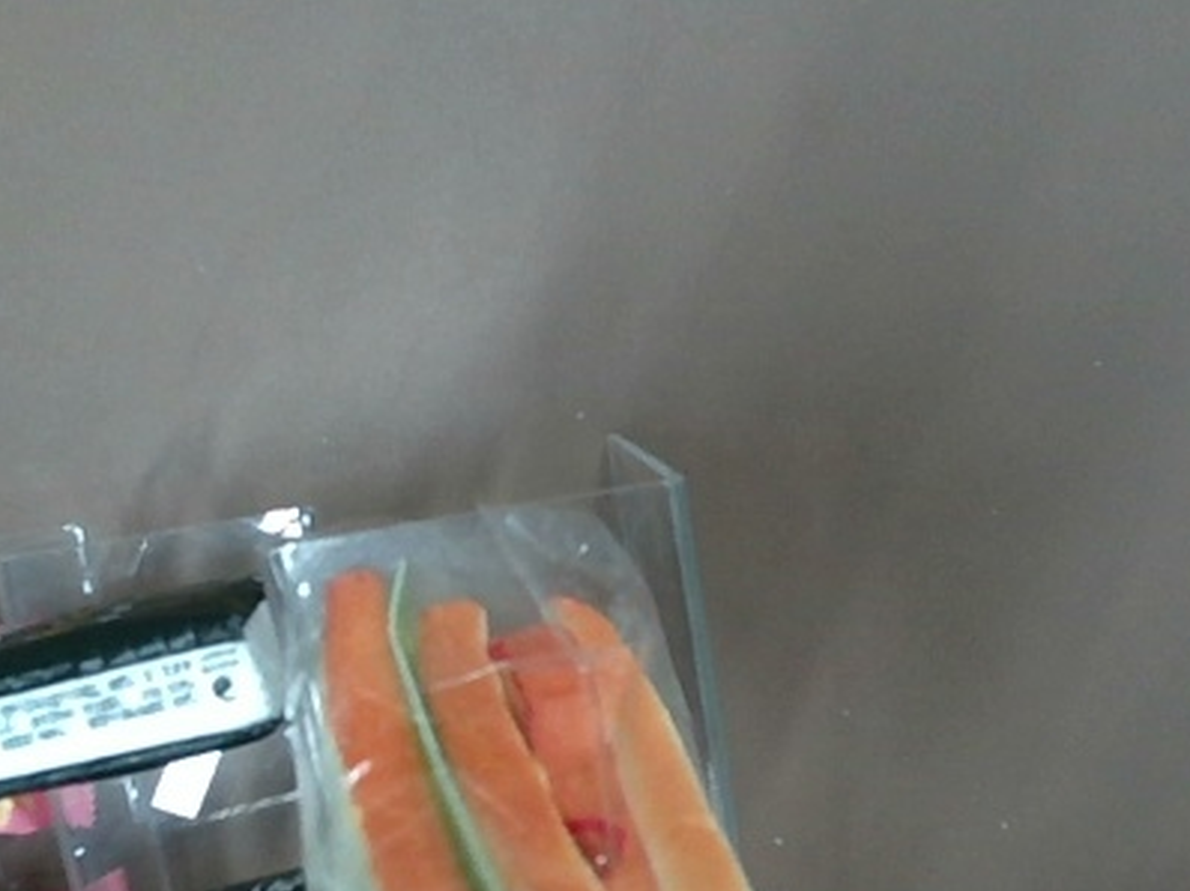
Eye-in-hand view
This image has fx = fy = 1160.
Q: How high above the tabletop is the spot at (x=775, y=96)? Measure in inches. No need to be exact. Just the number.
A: 0
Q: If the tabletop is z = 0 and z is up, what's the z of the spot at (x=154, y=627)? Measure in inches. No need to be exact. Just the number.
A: 5
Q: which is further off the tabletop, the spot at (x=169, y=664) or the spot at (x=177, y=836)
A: spot at (x=169, y=664)
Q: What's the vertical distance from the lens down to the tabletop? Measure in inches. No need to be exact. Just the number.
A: 14
